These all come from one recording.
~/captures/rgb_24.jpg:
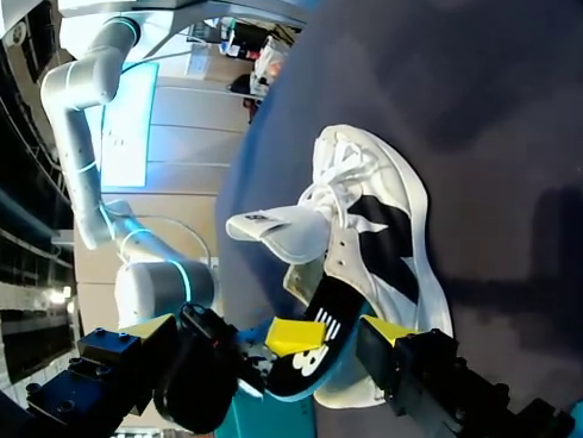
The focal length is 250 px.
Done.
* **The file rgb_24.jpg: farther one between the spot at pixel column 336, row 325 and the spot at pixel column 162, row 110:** the spot at pixel column 162, row 110
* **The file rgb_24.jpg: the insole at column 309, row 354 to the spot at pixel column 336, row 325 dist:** 3 centimeters
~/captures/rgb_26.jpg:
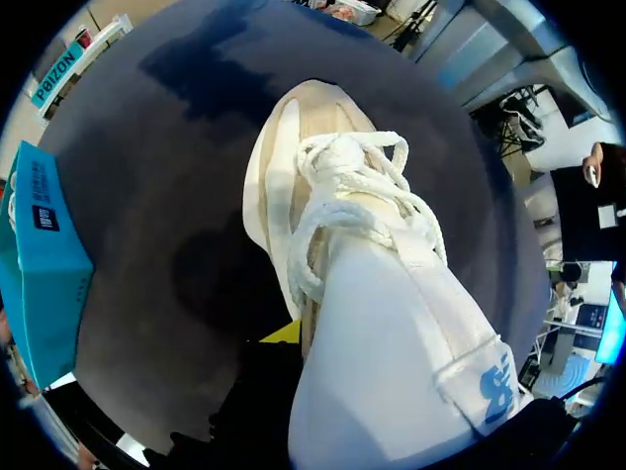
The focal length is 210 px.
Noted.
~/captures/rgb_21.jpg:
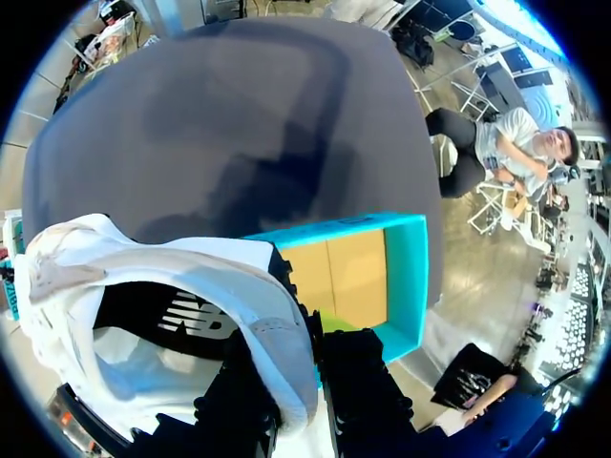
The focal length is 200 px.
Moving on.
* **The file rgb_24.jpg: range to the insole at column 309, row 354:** 16 centimeters
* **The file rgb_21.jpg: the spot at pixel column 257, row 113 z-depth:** 36 centimeters
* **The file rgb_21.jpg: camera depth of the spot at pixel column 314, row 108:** 39 centimeters
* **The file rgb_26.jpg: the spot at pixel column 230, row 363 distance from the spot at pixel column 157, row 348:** 10 centimeters
